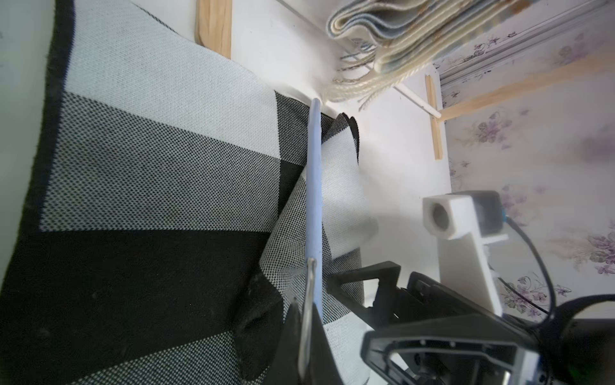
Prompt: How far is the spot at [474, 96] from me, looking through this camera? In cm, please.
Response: About 70.7cm from the camera.

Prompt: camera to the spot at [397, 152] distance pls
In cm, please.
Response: It's about 43.2cm away.

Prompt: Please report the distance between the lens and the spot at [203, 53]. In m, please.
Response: Depth: 0.189m.

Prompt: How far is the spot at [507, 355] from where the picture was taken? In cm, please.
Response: Its depth is about 11.7cm.

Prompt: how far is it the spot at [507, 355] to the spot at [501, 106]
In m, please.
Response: Just about 0.794m.

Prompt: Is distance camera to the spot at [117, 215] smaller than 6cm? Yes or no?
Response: No.

